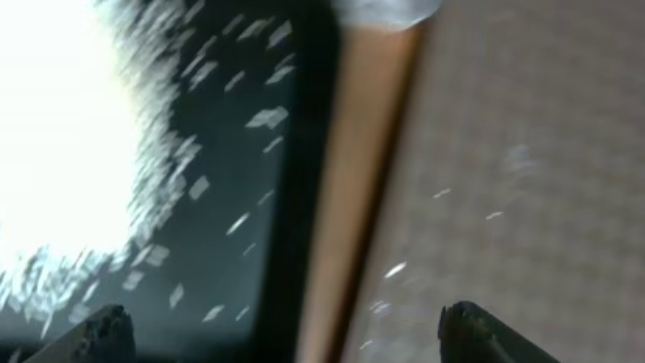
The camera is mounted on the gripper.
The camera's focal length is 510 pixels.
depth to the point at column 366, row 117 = 9.7 in
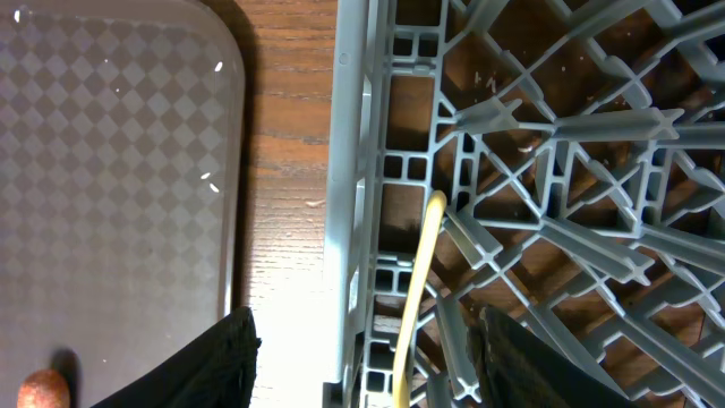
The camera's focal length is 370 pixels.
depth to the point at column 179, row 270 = 9.8 in
